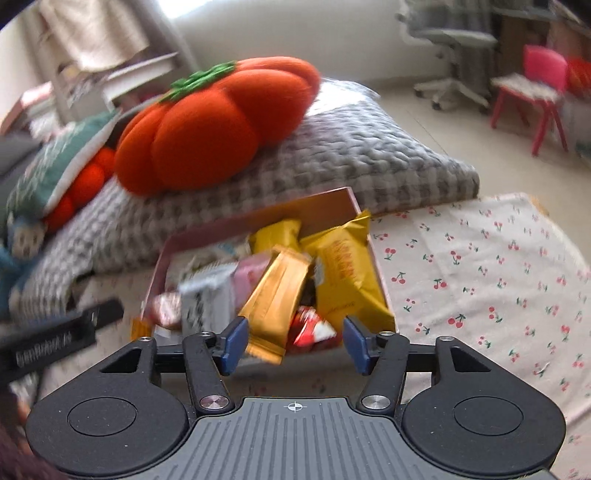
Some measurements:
- camera to the spot at pixel column 250, row 35 distance pls
(in centimeters) Number only.
= 144.3
- the depth at the spot at pixel column 298, row 135? (in centimeters) Number only.
= 39.0
- Farther one, the spot at pixel column 462, row 216 or the spot at pixel column 110, row 101?
= spot at pixel column 110, row 101
